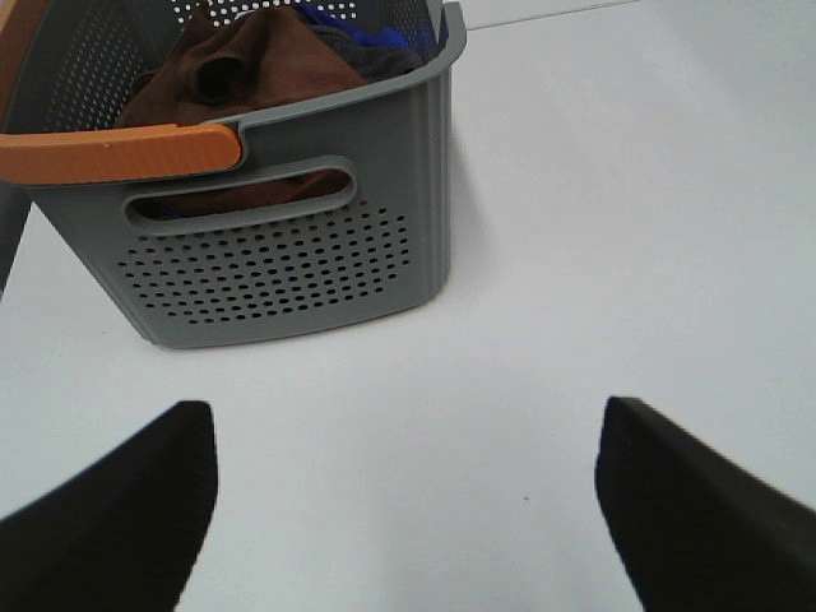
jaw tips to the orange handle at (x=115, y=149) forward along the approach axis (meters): 0.196
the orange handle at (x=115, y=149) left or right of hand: left
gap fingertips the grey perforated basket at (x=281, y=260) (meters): 0.271
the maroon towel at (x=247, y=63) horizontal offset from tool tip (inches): left 4.1
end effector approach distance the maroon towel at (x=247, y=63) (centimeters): 36.4
